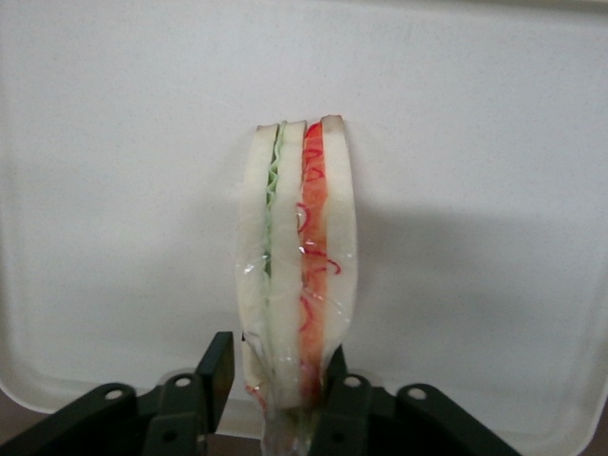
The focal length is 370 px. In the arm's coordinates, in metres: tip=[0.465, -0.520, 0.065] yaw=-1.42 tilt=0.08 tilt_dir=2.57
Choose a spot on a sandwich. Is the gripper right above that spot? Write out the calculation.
Sandwich: pixel (296, 256)
Spot straight below the gripper: (279, 351)
Offset right in the image ~ 0.010 m
Offset up in the image ~ 0.045 m
Image right, in the arm's axes = (cos(yaw), sin(yaw)) = (cos(-1.42), sin(-1.42)) = (0.150, -0.989)
Image up, in the arm's axes = (-sin(yaw), cos(yaw)) = (0.989, 0.150)
Move = offset right * image right + offset up * image up = 0.010 * (0.150, -0.989) + 0.045 * (0.989, 0.150) = (0.046, -0.003) m
Target = tip + move = (0.465, -0.520) + (0.046, -0.003) = (0.511, -0.523) m
Length of the move = sqrt(0.046**2 + (-0.003)**2) = 0.046 m
Lined up (within 0.02 m)? 0.046 >= 0.02, so no
